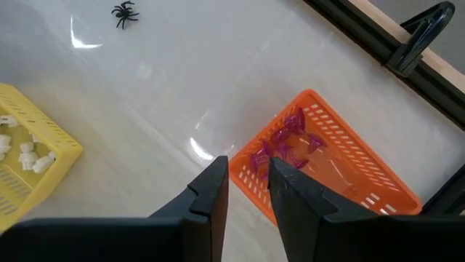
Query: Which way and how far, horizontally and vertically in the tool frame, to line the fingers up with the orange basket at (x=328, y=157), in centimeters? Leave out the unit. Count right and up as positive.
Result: [9.9, -6.8]
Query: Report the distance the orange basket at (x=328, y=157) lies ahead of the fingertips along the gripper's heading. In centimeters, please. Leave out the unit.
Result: 14.4
